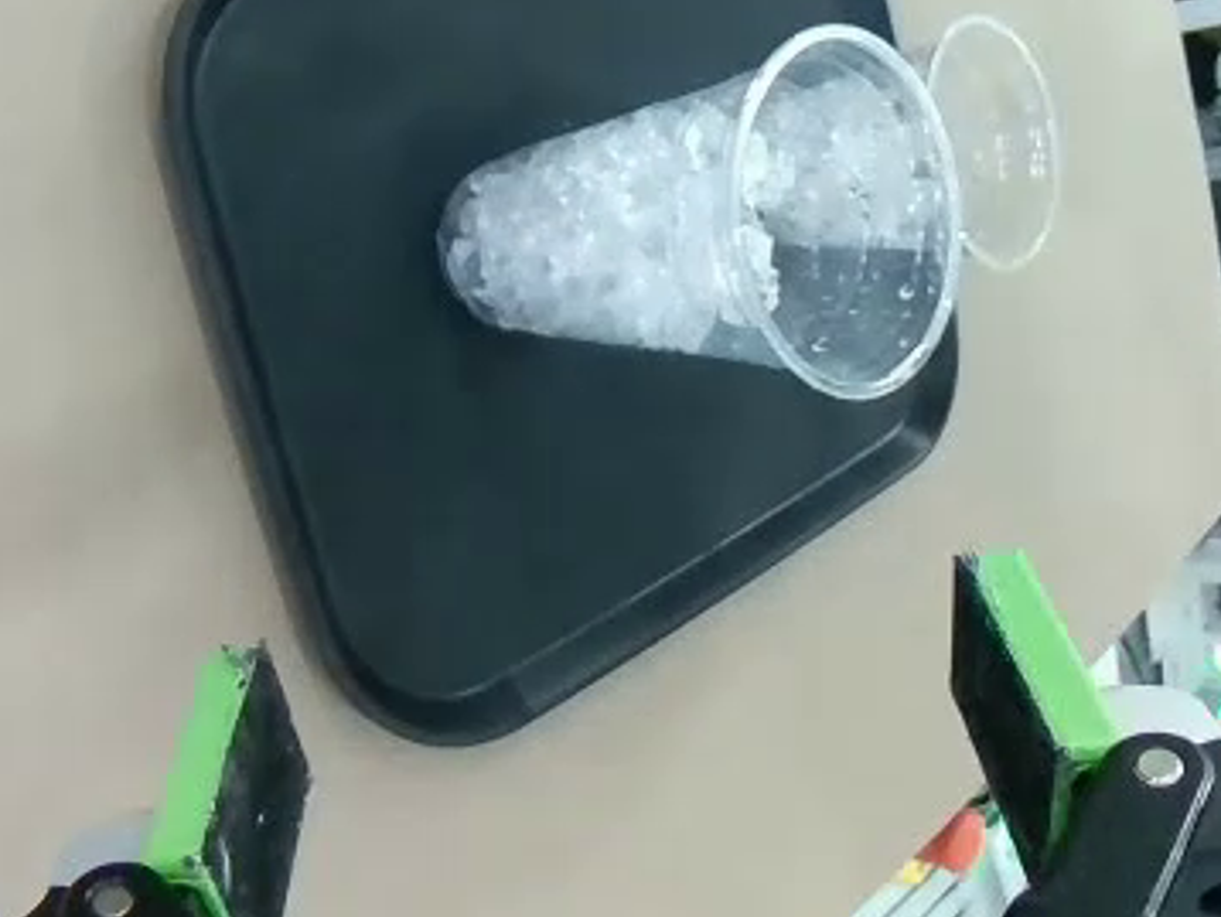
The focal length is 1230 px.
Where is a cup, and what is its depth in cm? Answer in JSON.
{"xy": [823, 175], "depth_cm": 31.8}
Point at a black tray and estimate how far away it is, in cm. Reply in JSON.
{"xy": [503, 516], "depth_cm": 41.0}
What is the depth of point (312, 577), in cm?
35.3
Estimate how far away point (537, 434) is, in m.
0.420
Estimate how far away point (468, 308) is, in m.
0.403
